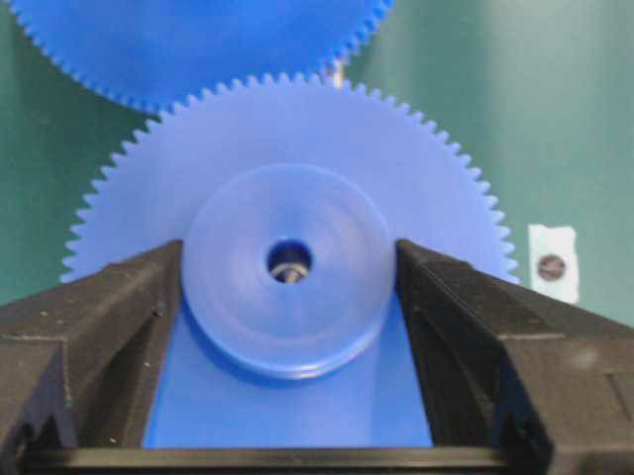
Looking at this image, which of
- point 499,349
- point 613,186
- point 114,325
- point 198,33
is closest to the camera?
point 499,349

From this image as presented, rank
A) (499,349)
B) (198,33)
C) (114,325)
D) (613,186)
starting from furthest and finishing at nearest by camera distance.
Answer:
1. (613,186)
2. (198,33)
3. (114,325)
4. (499,349)

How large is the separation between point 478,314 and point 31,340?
0.072m

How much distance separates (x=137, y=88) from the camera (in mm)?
207

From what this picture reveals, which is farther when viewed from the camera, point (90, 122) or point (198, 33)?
point (90, 122)

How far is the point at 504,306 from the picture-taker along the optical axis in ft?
0.357

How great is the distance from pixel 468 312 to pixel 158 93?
0.137m

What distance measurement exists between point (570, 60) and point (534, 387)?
0.614 feet

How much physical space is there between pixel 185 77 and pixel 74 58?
0.038 m

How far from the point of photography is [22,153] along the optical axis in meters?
0.257

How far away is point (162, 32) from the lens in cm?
20.2

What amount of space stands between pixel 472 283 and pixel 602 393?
1.69 inches

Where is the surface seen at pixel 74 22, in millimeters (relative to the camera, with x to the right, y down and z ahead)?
(-75, -69, 205)

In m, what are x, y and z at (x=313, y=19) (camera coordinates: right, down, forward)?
(0.003, -0.067, 0.196)

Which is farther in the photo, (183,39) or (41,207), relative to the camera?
(41,207)

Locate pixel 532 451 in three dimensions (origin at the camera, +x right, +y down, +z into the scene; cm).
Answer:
(2.9, 2.8, 8.1)

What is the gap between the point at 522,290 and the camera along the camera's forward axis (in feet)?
0.388

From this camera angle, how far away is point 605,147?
238 millimetres

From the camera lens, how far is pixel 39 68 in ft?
0.835

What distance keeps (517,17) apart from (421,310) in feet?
0.490

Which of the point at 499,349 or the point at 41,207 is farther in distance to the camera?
the point at 41,207

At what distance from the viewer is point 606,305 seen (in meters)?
0.242

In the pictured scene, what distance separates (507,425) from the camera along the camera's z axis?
9.2cm
